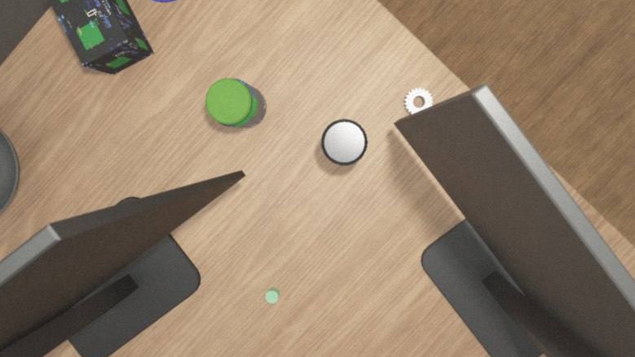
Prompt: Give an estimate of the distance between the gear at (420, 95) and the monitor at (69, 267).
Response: Roughly 48.1cm in a straight line.

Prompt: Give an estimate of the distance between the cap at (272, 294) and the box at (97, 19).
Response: Roughly 42.7cm in a straight line.

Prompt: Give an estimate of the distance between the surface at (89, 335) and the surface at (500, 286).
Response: Roughly 58.5cm in a straight line.

